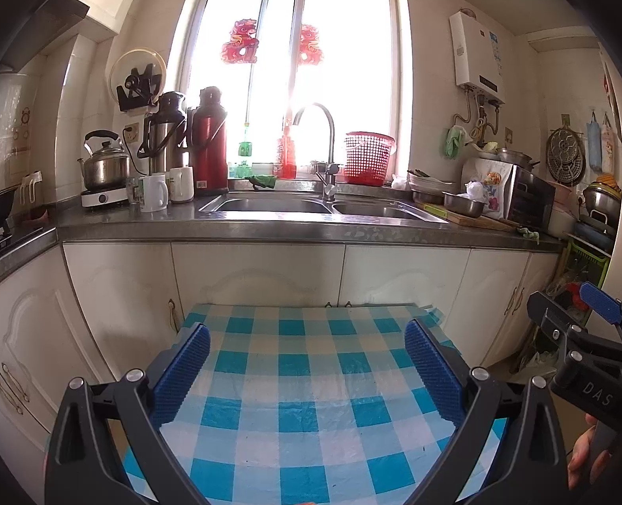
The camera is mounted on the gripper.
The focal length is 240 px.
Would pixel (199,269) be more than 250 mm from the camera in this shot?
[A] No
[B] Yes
B
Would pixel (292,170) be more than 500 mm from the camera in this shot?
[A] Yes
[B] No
A
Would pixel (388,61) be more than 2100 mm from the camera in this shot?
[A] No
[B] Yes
A
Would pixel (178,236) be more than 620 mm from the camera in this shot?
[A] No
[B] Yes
A
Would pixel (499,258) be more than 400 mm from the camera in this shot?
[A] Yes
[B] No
A
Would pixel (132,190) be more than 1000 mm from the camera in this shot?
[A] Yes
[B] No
B
